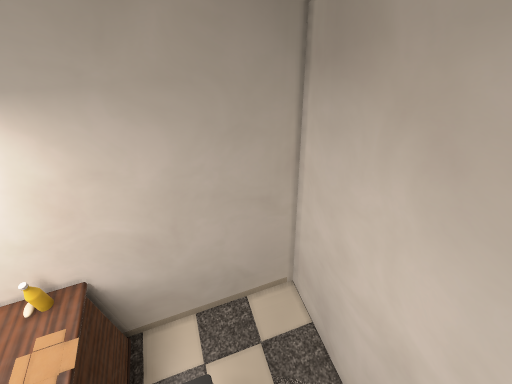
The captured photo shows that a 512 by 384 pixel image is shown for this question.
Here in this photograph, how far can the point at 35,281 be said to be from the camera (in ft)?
4.514

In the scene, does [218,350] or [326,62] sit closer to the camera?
[326,62]

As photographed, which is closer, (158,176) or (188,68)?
(188,68)

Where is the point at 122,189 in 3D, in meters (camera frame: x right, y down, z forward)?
(-0.592, -0.011, 1.206)

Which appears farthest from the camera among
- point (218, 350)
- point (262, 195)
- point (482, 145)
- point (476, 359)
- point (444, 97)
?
point (218, 350)

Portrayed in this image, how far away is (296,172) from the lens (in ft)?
4.862

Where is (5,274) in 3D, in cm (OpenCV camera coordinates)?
(-118.8, 39.1, 129.1)

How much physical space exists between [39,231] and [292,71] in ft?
4.257

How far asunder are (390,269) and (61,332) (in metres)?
1.469

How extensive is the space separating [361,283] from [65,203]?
1.296 meters

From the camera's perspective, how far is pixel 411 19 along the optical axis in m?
0.604

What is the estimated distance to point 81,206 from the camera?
3.916 ft

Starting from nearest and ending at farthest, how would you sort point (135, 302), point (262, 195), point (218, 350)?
1. point (262, 195)
2. point (135, 302)
3. point (218, 350)

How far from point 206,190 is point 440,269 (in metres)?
1.000

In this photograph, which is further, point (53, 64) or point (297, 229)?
point (297, 229)

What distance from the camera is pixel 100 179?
1.143 meters

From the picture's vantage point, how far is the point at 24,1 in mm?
746

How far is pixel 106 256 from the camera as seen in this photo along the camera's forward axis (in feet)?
4.669

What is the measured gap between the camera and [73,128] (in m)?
0.986

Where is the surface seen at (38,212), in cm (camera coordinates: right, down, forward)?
(-91.7, 8.6, 114.7)

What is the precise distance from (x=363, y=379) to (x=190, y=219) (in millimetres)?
1198

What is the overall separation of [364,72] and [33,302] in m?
1.715

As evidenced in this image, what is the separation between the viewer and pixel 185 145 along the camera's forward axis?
3.838 ft
